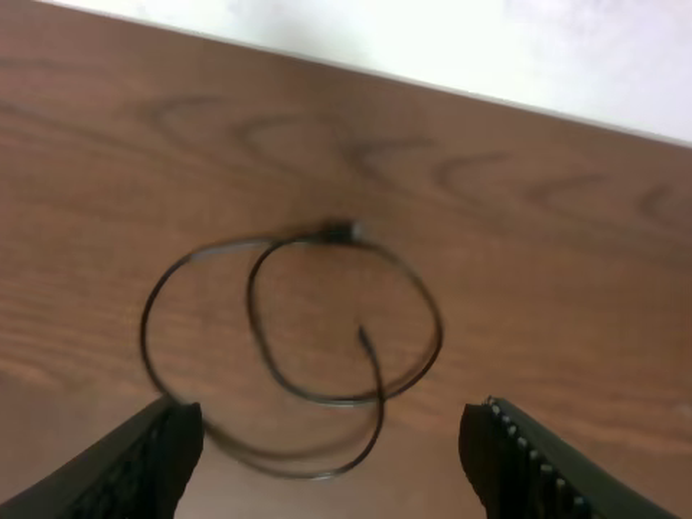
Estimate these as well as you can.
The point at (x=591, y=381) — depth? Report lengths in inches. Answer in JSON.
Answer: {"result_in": 18}
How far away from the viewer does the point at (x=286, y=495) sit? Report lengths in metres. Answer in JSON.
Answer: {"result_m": 0.37}
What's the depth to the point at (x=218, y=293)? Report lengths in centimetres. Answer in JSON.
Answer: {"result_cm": 40}
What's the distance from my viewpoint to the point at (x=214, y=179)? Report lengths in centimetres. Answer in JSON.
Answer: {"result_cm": 43}
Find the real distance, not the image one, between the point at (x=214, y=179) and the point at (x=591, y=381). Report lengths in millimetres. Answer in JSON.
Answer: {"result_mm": 404}
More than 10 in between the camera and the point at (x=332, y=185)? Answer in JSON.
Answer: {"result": true}
